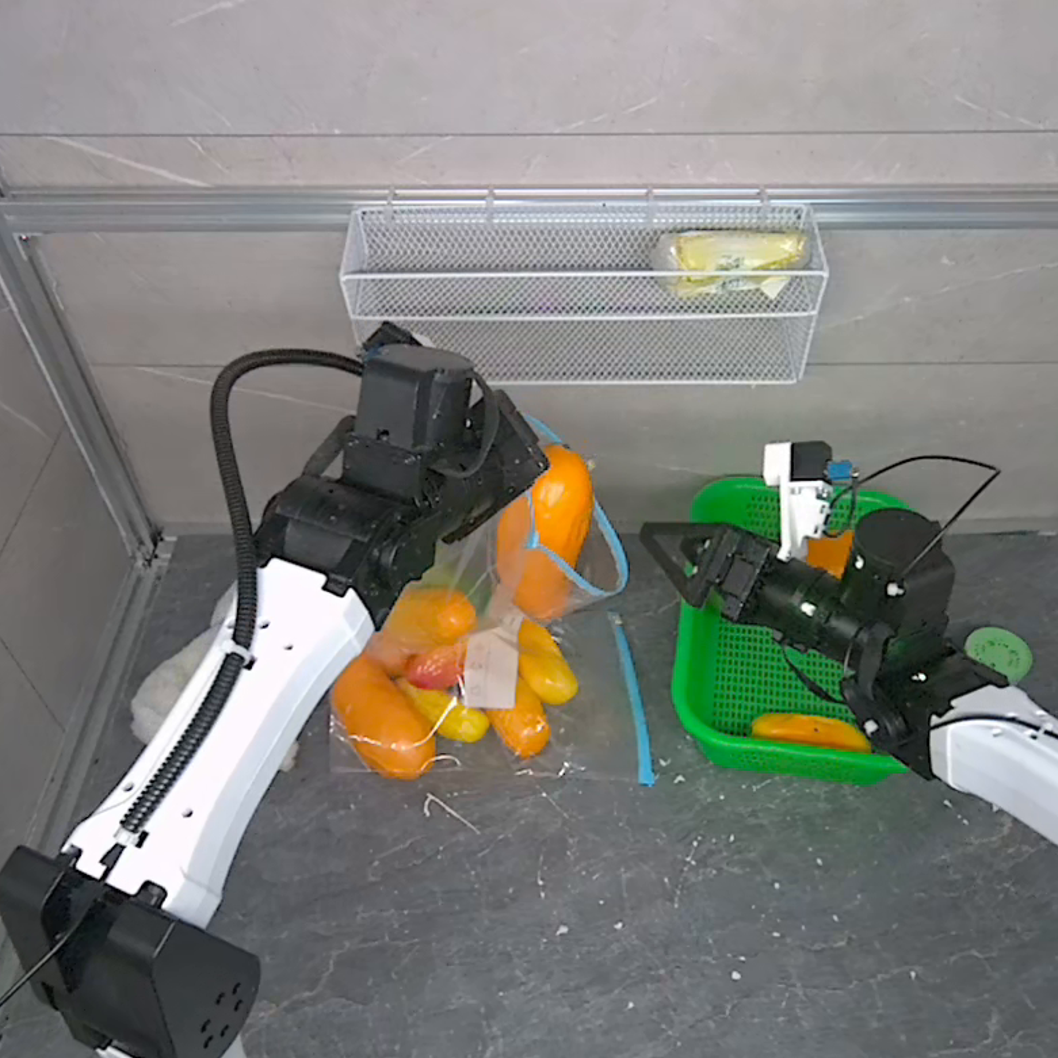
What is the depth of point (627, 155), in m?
0.91
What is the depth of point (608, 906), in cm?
92.6
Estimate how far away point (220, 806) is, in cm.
46.5
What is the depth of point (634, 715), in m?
0.99
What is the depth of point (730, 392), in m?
1.10
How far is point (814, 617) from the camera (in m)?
0.72
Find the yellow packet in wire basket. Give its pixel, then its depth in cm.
(688, 249), 87.3 cm
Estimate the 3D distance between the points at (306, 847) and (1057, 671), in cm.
82.7
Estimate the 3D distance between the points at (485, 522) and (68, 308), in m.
0.62
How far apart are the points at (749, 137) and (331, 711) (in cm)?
67.0
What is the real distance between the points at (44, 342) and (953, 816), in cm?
104.8
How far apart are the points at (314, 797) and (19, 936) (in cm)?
54.3
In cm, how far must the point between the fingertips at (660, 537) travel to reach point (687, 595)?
9.2
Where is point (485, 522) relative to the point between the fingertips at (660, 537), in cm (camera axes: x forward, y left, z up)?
-10.2, 13.4, 0.3
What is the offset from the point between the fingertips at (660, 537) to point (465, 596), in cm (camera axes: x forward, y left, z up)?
5.0, 16.3, -4.8
